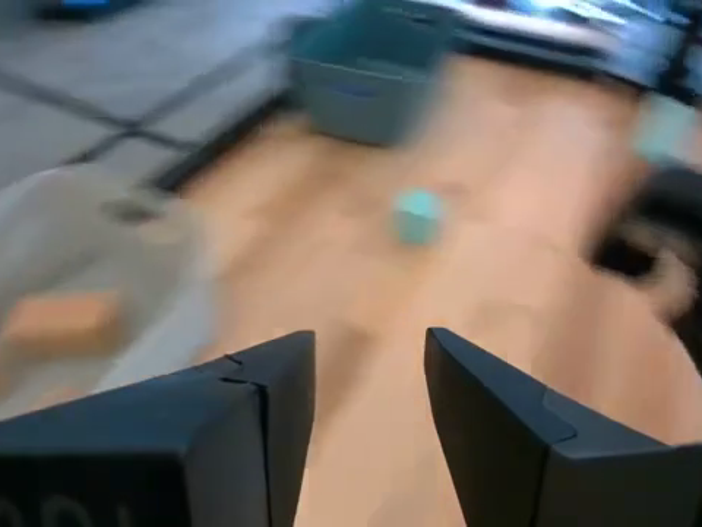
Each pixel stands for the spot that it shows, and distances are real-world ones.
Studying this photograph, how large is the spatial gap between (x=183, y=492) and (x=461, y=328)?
307 mm

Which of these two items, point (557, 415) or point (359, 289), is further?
point (359, 289)

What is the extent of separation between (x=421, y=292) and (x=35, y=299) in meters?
0.256

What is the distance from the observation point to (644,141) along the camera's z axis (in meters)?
0.488

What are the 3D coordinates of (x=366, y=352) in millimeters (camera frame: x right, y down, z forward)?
(10, 58, 311)

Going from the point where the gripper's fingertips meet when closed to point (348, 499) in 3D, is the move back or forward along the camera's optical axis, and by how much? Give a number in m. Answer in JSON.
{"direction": "forward", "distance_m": 0.137}

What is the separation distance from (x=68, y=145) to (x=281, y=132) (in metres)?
1.813

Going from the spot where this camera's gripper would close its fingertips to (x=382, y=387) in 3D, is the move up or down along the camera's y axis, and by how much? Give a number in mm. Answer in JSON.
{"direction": "down", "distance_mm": 56}

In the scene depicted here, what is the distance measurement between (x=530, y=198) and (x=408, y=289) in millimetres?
162

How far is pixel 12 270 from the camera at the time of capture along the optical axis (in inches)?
11.68

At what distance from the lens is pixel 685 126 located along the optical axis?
18.88 inches

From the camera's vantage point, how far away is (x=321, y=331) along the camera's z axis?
0.320m

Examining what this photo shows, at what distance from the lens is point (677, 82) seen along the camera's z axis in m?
0.552

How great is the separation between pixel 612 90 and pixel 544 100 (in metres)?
0.095

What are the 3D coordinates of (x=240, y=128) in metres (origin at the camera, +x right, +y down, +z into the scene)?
(-0.111, -0.135, 0.470)

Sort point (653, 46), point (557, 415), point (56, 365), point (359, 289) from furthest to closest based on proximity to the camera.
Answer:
point (653, 46)
point (359, 289)
point (56, 365)
point (557, 415)

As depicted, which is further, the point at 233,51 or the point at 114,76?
the point at 233,51

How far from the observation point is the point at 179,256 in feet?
0.998

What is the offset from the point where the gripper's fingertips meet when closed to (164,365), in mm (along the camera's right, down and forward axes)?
(-112, 39, 159)

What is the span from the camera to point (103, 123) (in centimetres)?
200.9

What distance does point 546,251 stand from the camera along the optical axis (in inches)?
15.16

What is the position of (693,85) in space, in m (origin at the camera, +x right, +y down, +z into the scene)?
(0.381, -0.198, 0.547)

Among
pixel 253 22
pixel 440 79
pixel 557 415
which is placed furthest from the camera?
pixel 253 22

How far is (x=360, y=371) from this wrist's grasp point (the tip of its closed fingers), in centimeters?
19.7

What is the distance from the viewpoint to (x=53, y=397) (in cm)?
26.1

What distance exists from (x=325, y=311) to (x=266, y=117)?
0.259 metres
